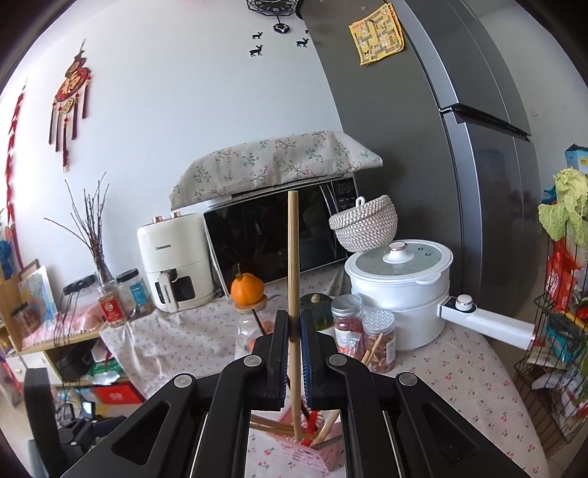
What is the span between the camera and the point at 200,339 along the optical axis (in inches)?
25.40

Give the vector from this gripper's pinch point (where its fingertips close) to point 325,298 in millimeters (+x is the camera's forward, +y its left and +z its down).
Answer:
(383, -66, 54)

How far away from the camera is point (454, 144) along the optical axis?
0.412 m

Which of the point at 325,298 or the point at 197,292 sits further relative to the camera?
the point at 197,292

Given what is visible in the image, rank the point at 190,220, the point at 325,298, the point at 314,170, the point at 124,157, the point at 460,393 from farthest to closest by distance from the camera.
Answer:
the point at 124,157, the point at 190,220, the point at 314,170, the point at 325,298, the point at 460,393

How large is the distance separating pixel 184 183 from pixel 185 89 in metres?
0.649

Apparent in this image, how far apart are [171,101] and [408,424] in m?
1.144

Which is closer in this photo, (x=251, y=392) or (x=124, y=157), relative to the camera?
(x=251, y=392)

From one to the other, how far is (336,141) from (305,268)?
0.382 metres

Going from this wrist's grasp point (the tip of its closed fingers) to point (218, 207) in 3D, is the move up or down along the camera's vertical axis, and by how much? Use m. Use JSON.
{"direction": "up", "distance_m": 0.170}

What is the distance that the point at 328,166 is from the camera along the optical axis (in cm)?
58.2

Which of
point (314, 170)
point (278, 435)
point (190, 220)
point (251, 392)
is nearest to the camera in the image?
point (251, 392)

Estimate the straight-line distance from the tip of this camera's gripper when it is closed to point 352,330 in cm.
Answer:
28.9

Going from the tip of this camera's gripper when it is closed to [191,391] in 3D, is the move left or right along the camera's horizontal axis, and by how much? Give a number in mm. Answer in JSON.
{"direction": "left", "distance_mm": 33}

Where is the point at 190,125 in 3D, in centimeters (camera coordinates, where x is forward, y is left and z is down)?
(75.9, 44.3, -56.2)

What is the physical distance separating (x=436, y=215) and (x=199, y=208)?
756 millimetres

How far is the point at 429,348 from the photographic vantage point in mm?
388

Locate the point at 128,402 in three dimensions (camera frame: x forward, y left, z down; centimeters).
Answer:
(68.3, 79.4, 68.0)

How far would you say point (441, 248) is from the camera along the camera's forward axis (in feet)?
1.361

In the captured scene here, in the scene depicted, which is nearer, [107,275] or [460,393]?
[460,393]

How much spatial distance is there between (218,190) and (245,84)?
2.160ft

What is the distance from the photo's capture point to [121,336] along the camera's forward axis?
1.883 ft

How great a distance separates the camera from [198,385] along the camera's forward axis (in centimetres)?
6.2

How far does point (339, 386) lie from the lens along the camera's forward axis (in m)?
0.066

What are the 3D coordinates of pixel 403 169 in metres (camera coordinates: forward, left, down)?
(0.635, -0.349, -0.291)

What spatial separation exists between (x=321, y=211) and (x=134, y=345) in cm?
74.8

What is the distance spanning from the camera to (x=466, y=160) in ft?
1.297
